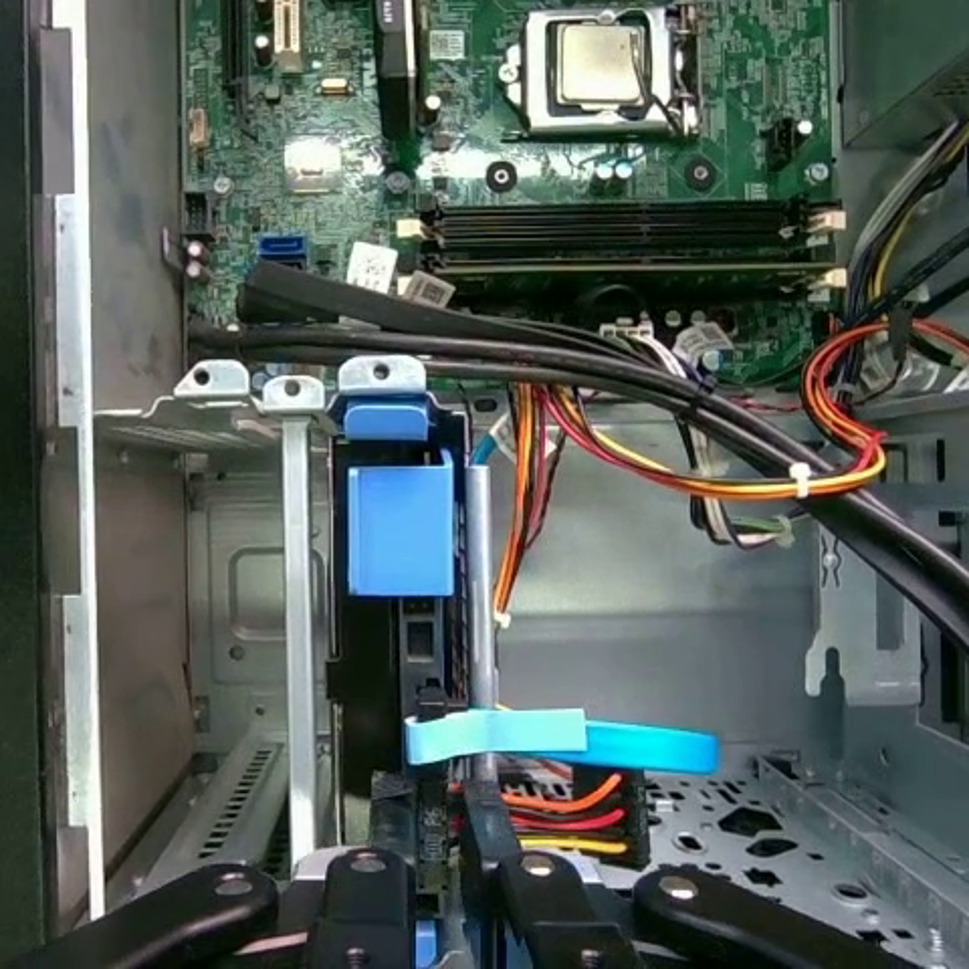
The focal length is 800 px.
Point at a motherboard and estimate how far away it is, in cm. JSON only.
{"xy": [564, 162], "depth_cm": 29.9}
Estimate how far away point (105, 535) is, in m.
0.22
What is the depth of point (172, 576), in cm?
29.1
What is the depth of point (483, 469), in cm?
16.9
